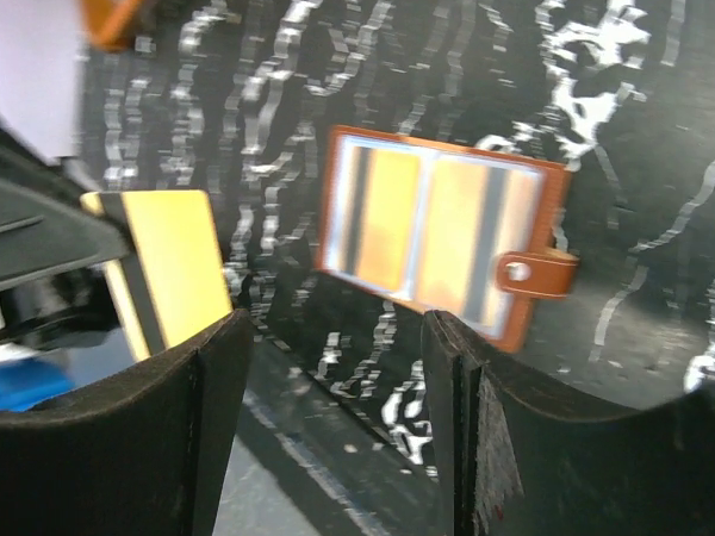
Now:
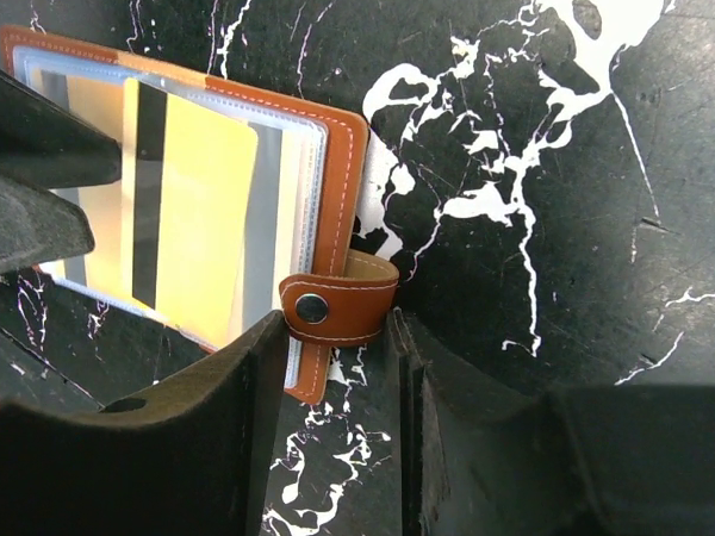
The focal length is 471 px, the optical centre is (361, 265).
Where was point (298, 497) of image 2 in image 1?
[419, 411]
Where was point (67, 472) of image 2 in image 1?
on the gripper
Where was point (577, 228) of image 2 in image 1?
[583, 212]
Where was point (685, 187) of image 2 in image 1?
[634, 186]
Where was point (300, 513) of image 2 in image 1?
[419, 425]
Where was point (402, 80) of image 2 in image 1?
[493, 143]
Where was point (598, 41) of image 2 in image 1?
[586, 120]
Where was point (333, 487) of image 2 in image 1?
hidden
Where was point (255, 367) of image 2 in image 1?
on the gripper
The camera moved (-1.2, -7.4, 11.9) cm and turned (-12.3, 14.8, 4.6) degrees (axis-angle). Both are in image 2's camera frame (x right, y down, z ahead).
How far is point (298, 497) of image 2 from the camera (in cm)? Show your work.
In image 1: (419, 411)
Lens distortion: small
Corrected for the turn = (419, 411) rotated by (12.3, -14.8, -4.6) degrees = (304, 305)
Disparity in y = 305 - 497 = -192 px
Pixels from centre = 305 - 265 = 40 px
Depth = (focal length * move down - pixels from centre * move ahead) / disparity = (471 * (-7.4) - 40 * 11.9) / (-192) = (-3485.4 - 476) / (-192) = -3961.4 / (-192) = 20.6 cm
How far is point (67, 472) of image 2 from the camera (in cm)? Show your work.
In image 1: it moves with the camera, so can't triangulate
Depth ~ 3.7 cm
